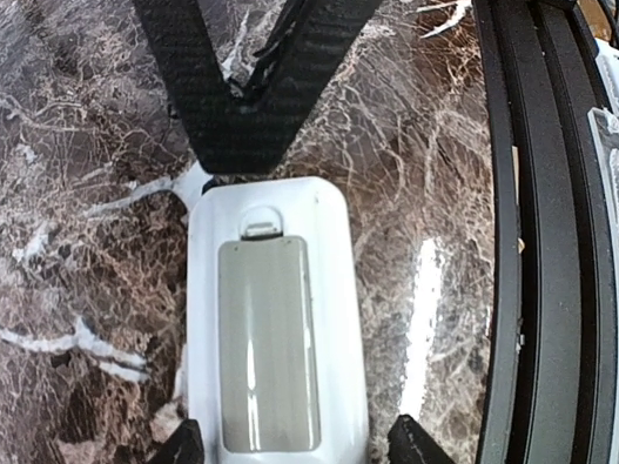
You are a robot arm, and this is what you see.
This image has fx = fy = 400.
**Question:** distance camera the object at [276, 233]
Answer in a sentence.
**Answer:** The object at [276, 233] has a depth from the camera of 11.0 cm.

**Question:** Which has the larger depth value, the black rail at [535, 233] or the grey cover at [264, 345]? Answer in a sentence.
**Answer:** Comparing how far the black rail at [535, 233] and the grey cover at [264, 345] are from the camera, the farther is the black rail.

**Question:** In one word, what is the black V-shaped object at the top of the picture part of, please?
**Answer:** Gripper

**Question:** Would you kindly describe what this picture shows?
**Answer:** A white, rounded rectangular object with a grey panel lies on a glossy brown marbled surface, with black gripper parts around it and black ridged strips along the right side.

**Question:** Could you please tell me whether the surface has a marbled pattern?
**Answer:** Yes, the surface has a marbled pattern.

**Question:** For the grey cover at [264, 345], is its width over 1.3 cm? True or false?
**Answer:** true

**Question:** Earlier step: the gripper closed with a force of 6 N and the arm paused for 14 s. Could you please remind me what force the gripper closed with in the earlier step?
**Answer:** The gripper closed with a force of 6 N.

